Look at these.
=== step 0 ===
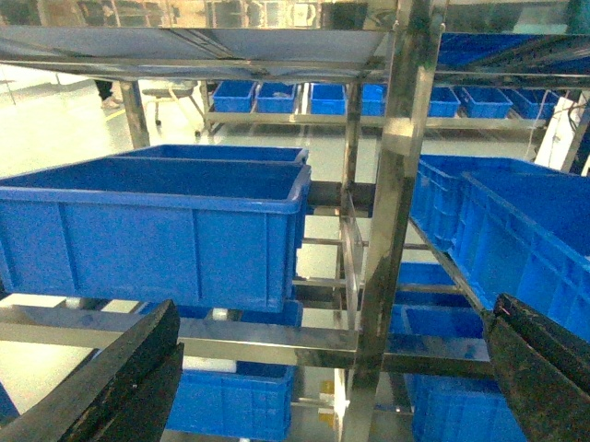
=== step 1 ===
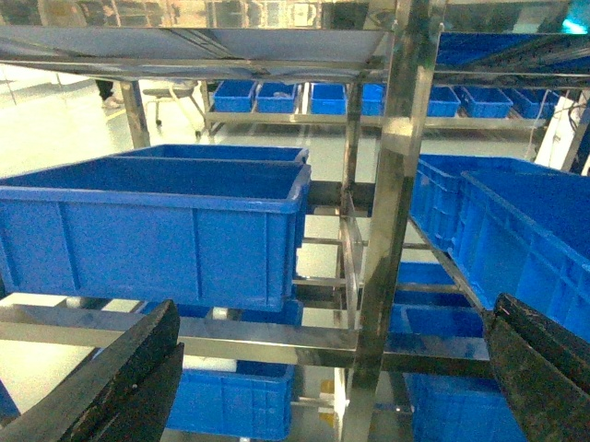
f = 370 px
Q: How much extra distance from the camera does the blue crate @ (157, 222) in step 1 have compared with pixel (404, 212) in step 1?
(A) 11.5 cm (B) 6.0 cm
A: A
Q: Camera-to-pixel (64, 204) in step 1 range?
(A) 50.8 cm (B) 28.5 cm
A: A
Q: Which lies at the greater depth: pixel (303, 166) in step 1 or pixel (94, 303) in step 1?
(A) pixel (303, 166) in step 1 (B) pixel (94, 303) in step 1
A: A
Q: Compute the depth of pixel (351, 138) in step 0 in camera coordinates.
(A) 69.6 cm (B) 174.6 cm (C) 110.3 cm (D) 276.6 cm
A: C
